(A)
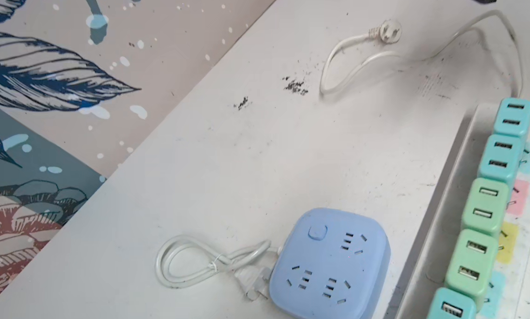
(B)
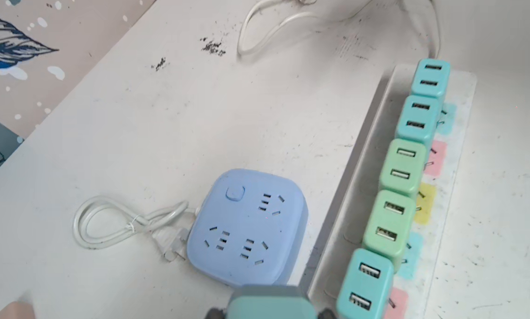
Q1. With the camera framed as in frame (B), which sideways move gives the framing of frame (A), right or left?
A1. left

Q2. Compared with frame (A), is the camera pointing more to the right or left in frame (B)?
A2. right

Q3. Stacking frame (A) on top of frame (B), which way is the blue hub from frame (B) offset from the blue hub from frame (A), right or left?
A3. left

